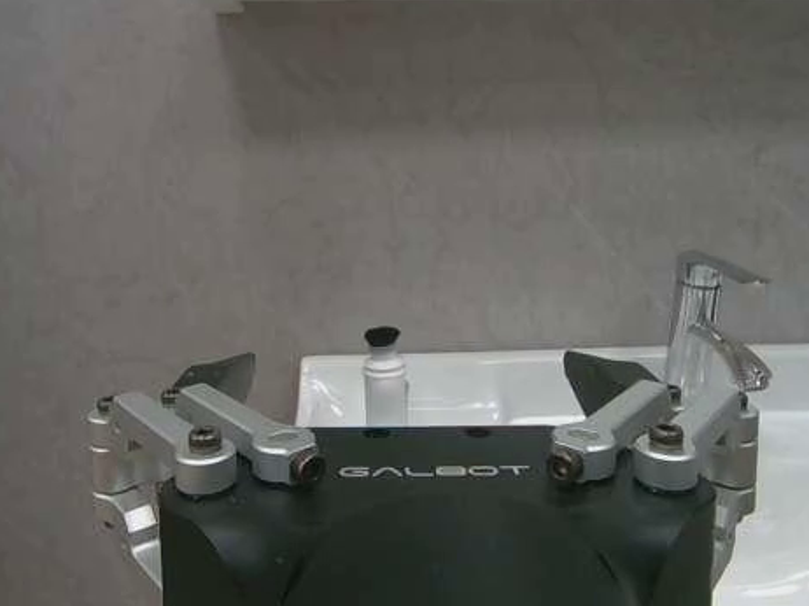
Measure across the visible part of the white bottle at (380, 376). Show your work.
Physical size ≈ 3.6 cm
Edge pixels: (363, 377), (405, 375)
Apparent size = √((405 − 363)² + (377 − 375)²) = 42 px
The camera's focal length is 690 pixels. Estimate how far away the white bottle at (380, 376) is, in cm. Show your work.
Depth = focal length × physical size / apparent size = 690 × 3.6 / 42 = 59.1 cm
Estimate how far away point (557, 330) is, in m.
0.76
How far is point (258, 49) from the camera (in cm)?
70.1
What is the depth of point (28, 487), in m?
0.78
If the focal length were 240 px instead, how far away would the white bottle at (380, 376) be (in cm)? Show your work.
Depth = focal length × physical size / apparent size = 240 × 3.6 / 42 = 20.6 cm
